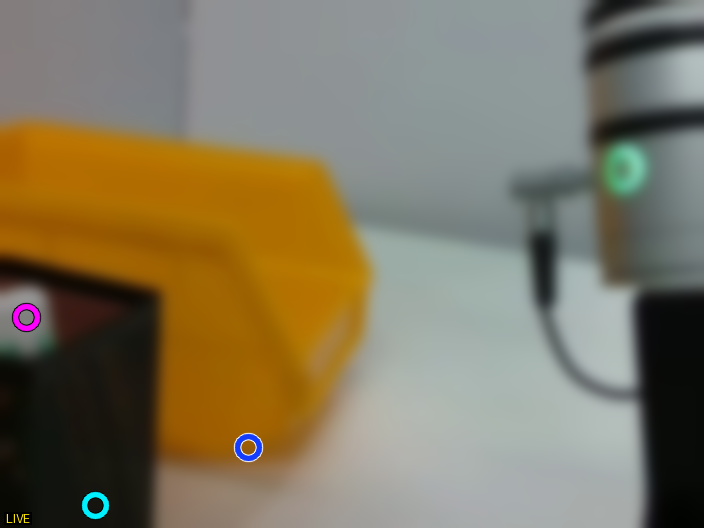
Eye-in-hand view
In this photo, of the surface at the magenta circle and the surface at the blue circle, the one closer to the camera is the surface at the magenta circle.
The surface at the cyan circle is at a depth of 33.5 cm.
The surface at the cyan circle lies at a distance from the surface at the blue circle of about 11.4 cm.
